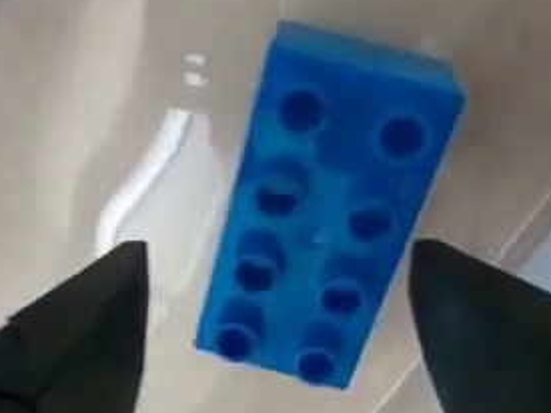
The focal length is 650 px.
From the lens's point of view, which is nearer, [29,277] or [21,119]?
[21,119]

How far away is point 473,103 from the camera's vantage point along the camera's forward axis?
0.417 ft

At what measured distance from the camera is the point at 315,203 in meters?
0.109

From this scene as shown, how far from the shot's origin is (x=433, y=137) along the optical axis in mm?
102

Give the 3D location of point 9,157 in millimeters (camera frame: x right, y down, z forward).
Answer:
(-62, -11, 145)

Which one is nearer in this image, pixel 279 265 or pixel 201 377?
pixel 279 265

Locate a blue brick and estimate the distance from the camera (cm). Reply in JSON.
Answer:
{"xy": [327, 203], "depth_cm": 10.9}

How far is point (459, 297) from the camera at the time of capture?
9.2 centimetres

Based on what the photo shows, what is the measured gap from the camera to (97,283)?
8.6cm

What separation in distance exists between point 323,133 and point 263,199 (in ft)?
0.050

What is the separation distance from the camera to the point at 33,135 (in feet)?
0.463

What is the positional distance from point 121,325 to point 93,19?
7.0 cm

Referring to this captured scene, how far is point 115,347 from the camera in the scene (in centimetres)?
8.3

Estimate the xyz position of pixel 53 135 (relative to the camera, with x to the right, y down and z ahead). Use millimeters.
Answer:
(-50, -16, 141)

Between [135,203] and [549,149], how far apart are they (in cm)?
8.7

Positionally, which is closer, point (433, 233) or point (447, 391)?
point (447, 391)

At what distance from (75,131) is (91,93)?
0.010 m

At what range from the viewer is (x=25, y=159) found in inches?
5.69
